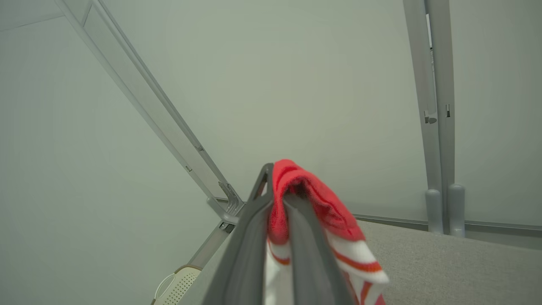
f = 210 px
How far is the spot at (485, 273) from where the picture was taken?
0.303 meters
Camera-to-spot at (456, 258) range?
0.336 meters
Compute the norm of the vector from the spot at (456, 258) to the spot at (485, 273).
0.040 meters
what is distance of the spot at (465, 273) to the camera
0.313 meters
